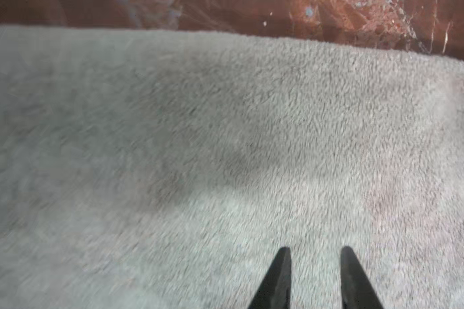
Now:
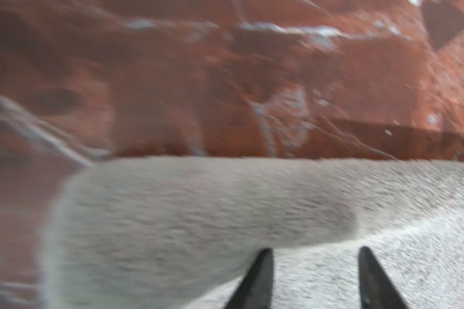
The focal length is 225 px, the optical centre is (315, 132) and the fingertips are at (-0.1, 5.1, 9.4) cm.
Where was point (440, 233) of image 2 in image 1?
[326, 111]
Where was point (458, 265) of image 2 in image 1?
[358, 154]
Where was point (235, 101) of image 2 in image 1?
out of view
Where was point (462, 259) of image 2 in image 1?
[361, 147]
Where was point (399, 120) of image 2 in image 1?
[274, 12]
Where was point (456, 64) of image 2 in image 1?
out of view
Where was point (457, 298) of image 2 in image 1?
[365, 191]
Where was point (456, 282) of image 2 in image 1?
[360, 174]
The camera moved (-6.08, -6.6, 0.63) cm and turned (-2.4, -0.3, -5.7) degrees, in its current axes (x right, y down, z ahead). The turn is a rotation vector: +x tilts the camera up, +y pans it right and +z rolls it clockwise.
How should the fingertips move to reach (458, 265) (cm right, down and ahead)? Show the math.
In image 1: (358, 154)
Lens distortion: small
Corrected for the turn = (358, 154) rotated by (2.4, 0.3, 5.7) degrees = (357, 149)
Parallax in y = 149 - 265 = -116 px
Pixels from centre = 149 - 132 = 17 px
Depth = (focal length * move down - pixels from centre * move ahead) / parallax = (225 * (-6.6) - 17 * 0.63) / (-116) = (-1485 - 10.71) / (-116) = -1495.71 / (-116) = 12.9 cm
Right of the camera: about 8.2 cm
Down from the camera: about 7.2 cm
Offset = (right, down, depth) - fingertips = (8.2, 7.2, 12.9) - (-0.1, 5.1, 9.4) = (8.3, 2.1, 3.5) cm
Would closing now pinch that exact spot? no
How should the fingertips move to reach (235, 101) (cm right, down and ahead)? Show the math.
In image 1: out of view, so can't triangulate
Depth: about 9.7 cm
Right of the camera = (x - centre x) * depth / focal length = (235 - 315) * 9.7 / 225 = -3.4 cm
Down from the camera = (y - centre y) * depth / focal length = (101 - 132) * 9.7 / 225 = -1.3 cm
Offset = (right, down, depth) - fingertips = (-3.4, -1.3, 9.7) - (-0.1, 5.1, 9.4) = (-3.3, -6.4, 0.3) cm
Would closing now pinch that exact spot? no
